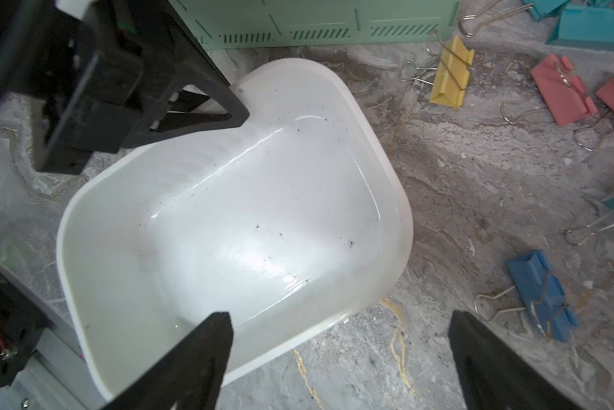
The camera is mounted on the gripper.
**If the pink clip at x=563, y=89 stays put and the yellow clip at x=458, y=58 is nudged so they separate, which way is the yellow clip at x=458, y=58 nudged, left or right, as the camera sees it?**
left

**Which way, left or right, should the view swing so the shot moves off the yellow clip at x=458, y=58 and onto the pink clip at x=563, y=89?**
right

